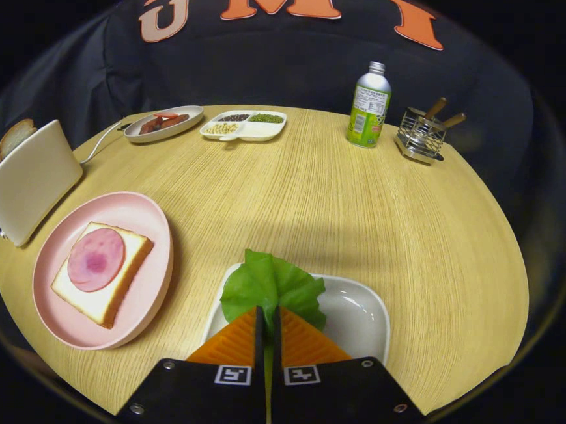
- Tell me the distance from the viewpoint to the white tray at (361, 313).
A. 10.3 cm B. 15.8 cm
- B
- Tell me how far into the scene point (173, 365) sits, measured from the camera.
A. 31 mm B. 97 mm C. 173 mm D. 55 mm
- D
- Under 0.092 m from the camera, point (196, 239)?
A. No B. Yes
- A
